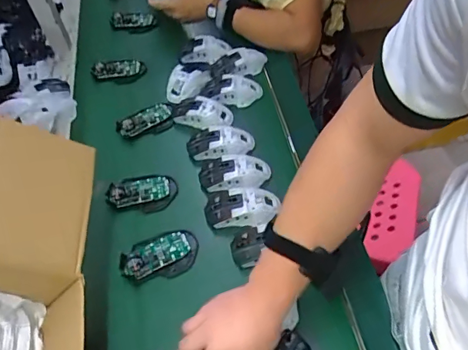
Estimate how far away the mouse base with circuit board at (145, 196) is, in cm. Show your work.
Endpoints: (105, 200), (178, 190)
Physical size ≈ 12.2 cm
Size in the image = √((178 − 105)² + (200 − 190)²) = 74 px
Focal length ≈ 440 px
Distance from the camera = focal length × physical size / size in the image = 440 × 12.2 / 74 = 72.5 cm
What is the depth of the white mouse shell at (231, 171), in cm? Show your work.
Endpoints: (198, 177), (270, 168)
Physical size ≈ 11.8 cm
Size in the image = √((270 − 198)² + (177 − 168)²) = 73 px
Distance from the camera = focal length × physical size / size in the image = 440 × 11.8 / 73 = 71.1 cm
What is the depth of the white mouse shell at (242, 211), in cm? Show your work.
Endpoints: (204, 210), (280, 205)
Physical size ≈ 11.8 cm
Size in the image = √((280 − 204)² + (210 − 205)²) = 76 px
Distance from the camera = focal length × physical size / size in the image = 440 × 11.8 / 76 = 68.3 cm
